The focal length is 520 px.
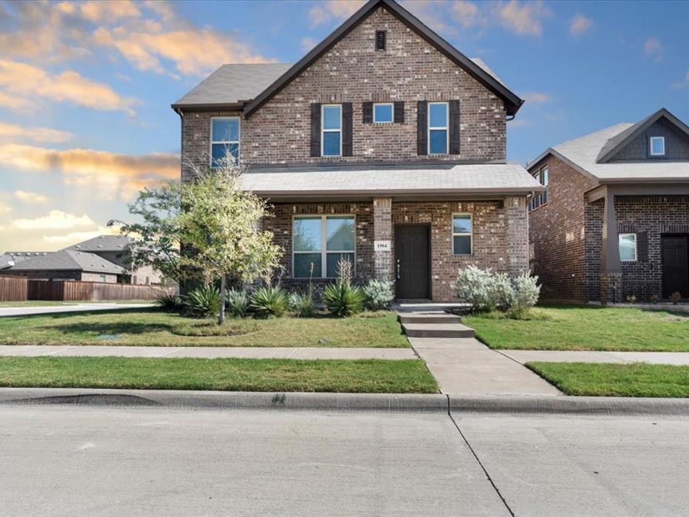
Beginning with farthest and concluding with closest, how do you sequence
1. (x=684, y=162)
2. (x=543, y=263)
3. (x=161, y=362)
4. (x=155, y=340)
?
(x=543, y=263)
(x=684, y=162)
(x=155, y=340)
(x=161, y=362)

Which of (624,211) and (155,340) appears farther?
(624,211)

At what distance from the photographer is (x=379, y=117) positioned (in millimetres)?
16719

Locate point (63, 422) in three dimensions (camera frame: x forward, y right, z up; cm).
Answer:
(559, -303, -177)

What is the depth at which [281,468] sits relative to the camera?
4.19m

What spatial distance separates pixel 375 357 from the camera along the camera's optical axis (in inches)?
328

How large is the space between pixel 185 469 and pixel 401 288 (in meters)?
12.6

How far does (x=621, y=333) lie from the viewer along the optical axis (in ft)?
35.6

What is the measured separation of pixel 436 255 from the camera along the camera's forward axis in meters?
16.1

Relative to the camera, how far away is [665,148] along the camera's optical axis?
18461 millimetres

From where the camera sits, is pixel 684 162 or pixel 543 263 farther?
pixel 543 263

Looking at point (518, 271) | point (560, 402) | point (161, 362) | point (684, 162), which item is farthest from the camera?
point (684, 162)

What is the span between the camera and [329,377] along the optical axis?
6.70 m

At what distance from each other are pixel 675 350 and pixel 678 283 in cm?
1063

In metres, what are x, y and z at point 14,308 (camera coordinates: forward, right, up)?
(24.27, -15.45, -2.33)

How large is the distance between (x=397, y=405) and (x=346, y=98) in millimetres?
12887

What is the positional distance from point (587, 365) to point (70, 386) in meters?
7.10

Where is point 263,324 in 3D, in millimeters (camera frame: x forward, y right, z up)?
(11866, -1858, -1502)

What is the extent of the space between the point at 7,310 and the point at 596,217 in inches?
921

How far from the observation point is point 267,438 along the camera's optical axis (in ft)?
16.3

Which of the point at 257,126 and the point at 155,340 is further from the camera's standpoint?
the point at 257,126

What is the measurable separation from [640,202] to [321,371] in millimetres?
15906

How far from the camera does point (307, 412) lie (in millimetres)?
5910
